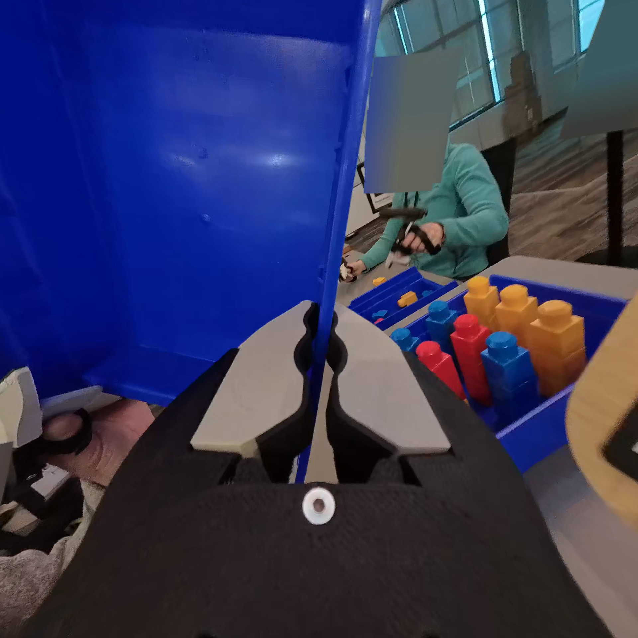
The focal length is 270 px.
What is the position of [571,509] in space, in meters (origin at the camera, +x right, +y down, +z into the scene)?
(0.236, 0.178, 0.250)

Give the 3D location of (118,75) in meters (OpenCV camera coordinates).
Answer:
(-0.127, -0.154, 0.169)

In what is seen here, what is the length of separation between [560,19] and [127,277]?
680.7cm

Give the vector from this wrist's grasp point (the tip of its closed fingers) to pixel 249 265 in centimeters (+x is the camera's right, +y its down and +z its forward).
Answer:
(-5.2, -3.2, 5.4)

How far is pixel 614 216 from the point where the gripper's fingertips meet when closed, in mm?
1920

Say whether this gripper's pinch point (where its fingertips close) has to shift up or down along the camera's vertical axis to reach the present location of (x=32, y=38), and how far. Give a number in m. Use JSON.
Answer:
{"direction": "up", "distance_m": 0.155}

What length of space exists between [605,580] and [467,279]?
1.011m

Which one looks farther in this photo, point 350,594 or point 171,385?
point 171,385

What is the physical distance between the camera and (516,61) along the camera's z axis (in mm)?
4327

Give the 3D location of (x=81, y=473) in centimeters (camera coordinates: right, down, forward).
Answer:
(-18.9, 12.3, 21.3)

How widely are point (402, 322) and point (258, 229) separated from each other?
0.506m

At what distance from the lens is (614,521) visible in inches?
9.11

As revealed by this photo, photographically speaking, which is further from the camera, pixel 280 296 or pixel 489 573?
pixel 280 296

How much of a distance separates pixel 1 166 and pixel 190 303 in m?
0.126

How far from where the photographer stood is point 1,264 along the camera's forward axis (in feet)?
0.531

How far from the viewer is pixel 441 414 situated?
73 millimetres

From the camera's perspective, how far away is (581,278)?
18.88 inches

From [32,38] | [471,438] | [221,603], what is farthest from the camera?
[32,38]

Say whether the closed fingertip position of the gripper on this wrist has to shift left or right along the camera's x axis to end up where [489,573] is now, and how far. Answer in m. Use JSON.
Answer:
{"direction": "right", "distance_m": 0.027}

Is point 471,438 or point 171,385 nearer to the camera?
point 471,438

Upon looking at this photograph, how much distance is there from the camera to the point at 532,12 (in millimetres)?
4022

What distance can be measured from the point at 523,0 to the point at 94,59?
6845 millimetres

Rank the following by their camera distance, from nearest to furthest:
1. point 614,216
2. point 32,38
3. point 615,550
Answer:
point 32,38
point 615,550
point 614,216

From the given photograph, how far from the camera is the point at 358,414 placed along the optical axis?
0.237 ft

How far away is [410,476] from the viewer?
0.060m

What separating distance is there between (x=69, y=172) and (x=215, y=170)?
0.334 ft

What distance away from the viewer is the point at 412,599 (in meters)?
0.040
